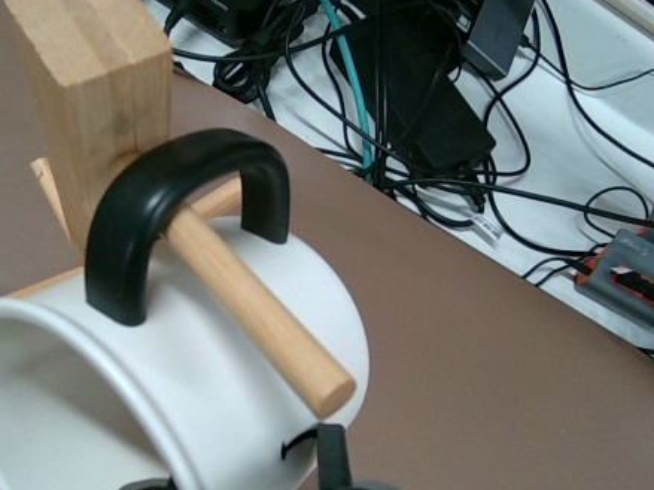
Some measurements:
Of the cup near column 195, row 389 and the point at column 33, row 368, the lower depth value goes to the cup near column 195, row 389.
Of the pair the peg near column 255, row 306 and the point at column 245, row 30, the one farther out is the point at column 245, row 30.
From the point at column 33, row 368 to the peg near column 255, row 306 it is 10.8 centimeters.
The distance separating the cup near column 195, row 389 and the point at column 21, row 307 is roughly 4.4 centimeters.
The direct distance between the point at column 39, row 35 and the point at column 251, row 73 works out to 45.0 centimeters.
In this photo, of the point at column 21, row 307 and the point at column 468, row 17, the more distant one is the point at column 468, row 17.
